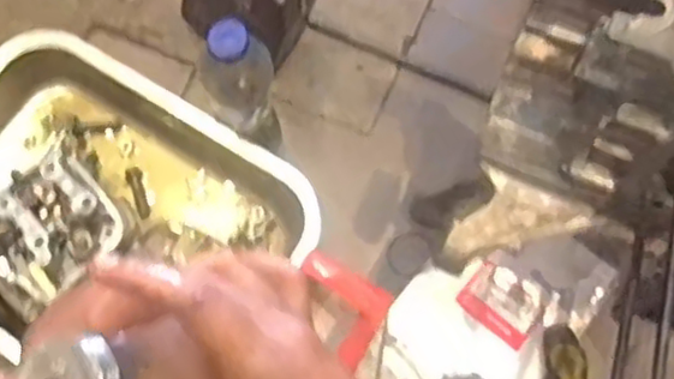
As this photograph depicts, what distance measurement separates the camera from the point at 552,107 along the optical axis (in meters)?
0.592

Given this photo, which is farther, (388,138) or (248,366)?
(388,138)

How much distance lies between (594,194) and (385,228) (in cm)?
27.3

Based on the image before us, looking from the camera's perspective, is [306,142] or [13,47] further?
[306,142]

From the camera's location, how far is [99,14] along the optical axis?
0.825 metres

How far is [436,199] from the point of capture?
2.530 ft

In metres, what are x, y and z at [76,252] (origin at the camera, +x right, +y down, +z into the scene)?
(-0.220, 0.053, 0.663)

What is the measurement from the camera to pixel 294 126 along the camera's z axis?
800 millimetres

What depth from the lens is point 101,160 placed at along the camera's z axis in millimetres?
770

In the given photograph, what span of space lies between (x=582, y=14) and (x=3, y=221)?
0.492 metres

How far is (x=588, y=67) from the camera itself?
0.506 metres

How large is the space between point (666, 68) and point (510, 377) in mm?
394

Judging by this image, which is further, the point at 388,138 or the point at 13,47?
the point at 388,138

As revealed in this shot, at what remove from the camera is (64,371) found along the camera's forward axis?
32.7cm

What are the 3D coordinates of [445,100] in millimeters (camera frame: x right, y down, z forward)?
(109, -92, 815)

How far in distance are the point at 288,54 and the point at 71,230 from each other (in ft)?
0.963

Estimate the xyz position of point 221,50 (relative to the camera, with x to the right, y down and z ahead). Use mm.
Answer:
(-87, -105, 590)

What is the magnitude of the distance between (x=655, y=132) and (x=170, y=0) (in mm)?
534

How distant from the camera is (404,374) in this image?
2.427ft

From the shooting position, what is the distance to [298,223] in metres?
0.726

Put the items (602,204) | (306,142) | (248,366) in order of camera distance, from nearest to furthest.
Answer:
(248,366), (602,204), (306,142)

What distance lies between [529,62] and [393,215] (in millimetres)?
238

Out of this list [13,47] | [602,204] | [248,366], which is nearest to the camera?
[248,366]
